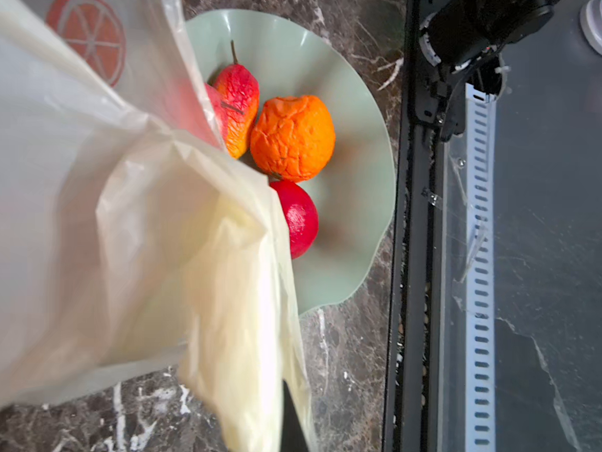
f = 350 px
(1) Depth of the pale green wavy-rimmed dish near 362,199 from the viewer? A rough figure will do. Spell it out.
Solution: thirty centimetres
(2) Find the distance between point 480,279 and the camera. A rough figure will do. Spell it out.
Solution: forty centimetres
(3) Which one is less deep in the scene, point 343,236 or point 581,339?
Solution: point 343,236
